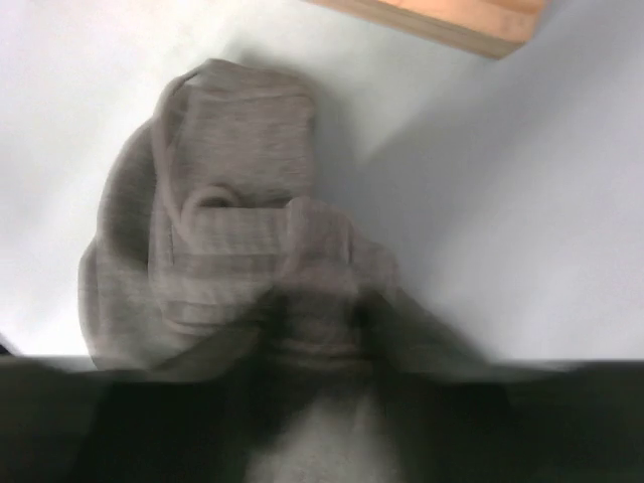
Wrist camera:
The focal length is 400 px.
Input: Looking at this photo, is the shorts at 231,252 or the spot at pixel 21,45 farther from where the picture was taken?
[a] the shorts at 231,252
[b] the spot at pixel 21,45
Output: [b] the spot at pixel 21,45
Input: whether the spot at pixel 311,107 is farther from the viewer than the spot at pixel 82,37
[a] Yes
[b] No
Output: [b] No
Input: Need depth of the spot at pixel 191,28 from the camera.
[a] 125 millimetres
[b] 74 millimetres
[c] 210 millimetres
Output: [c] 210 millimetres
